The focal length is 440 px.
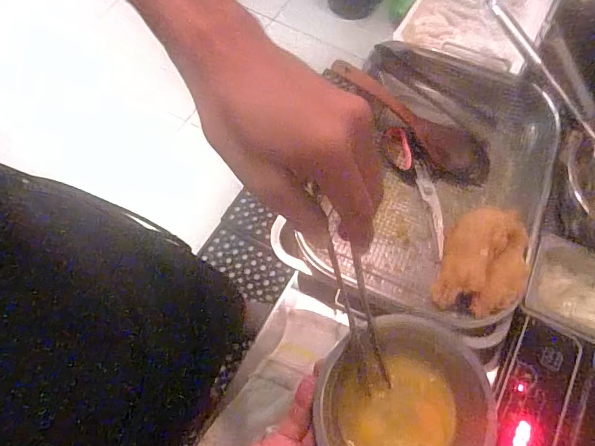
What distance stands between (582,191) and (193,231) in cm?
47.2

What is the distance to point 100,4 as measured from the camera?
34.3 cm

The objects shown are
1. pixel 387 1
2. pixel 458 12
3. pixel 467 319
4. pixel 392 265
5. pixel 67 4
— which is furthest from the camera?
pixel 387 1

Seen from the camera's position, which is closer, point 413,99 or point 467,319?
point 467,319

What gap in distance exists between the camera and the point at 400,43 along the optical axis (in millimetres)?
659

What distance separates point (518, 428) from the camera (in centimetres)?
43.0

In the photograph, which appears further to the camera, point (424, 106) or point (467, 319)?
point (424, 106)

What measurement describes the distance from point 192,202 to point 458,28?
547 mm

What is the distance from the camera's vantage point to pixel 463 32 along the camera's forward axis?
721 millimetres

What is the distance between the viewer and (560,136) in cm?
59.0

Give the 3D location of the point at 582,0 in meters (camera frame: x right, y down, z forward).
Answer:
(0.362, -0.283, 0.537)

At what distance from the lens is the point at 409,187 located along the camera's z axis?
612 millimetres

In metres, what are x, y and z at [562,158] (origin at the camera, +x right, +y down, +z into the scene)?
(0.364, -0.090, 0.582)

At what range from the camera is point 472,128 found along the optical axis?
2.115 feet

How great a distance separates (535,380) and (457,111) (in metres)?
0.390

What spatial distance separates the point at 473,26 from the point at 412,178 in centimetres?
31.2

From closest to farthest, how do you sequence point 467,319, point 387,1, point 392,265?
point 467,319
point 392,265
point 387,1

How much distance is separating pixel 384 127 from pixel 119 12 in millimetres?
381

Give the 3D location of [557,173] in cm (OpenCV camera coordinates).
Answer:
(35.4, -6.8, 57.6)

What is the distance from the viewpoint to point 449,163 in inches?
24.78

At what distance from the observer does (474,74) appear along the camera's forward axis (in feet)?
2.094

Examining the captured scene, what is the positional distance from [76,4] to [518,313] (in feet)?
1.641

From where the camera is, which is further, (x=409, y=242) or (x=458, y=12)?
(x=458, y=12)
